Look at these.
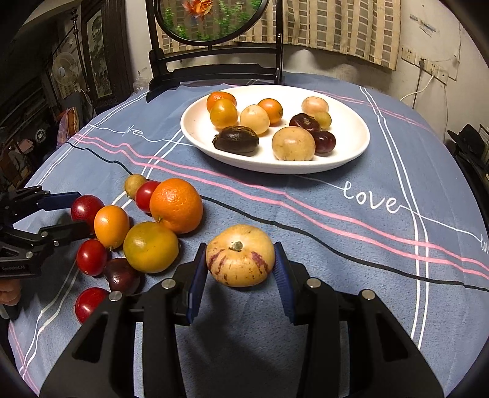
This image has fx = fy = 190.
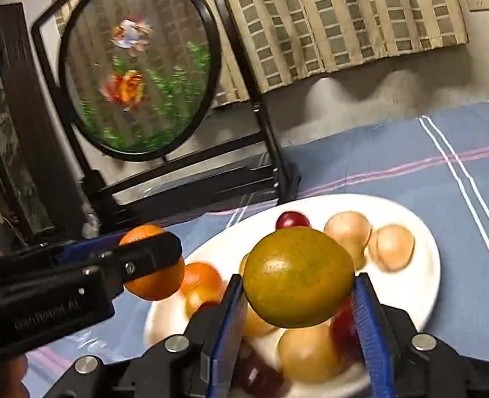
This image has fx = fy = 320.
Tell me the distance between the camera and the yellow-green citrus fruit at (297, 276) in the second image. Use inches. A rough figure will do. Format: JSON {"value_in": 4}
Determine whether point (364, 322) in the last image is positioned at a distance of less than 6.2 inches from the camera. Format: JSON {"value": true}
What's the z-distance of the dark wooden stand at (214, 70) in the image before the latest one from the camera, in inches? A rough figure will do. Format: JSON {"value_in": 16}
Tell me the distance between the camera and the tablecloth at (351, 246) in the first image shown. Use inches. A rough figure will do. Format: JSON {"value_in": 5}
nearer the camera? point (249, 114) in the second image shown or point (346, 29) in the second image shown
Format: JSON {"value": "point (346, 29) in the second image shown"}
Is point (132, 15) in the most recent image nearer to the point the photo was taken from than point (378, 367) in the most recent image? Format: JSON {"value": false}
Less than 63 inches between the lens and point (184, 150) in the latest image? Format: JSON {"value": true}
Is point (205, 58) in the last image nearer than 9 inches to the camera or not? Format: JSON {"value": false}
